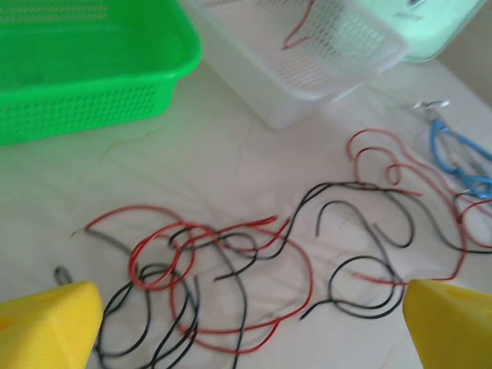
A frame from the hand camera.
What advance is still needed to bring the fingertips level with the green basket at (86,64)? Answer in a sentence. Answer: The green basket at (86,64) lies ahead of the gripper tips, along the gripper axis, by 37.0 cm.
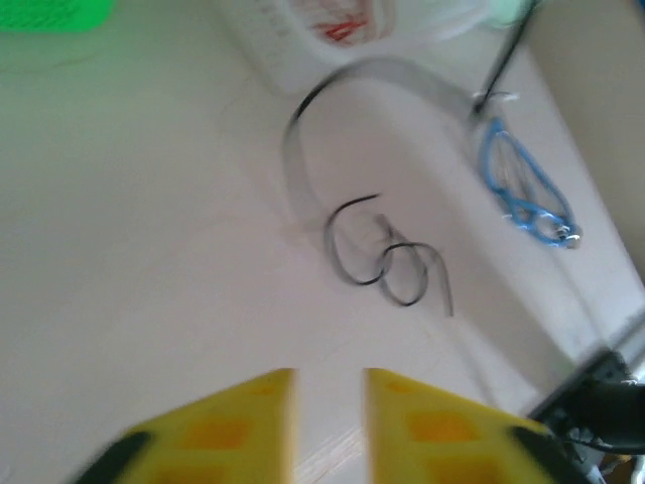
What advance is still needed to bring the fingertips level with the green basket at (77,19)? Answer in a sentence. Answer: The green basket at (77,19) lies ahead of the gripper tips, along the gripper axis, by 24.7 cm.
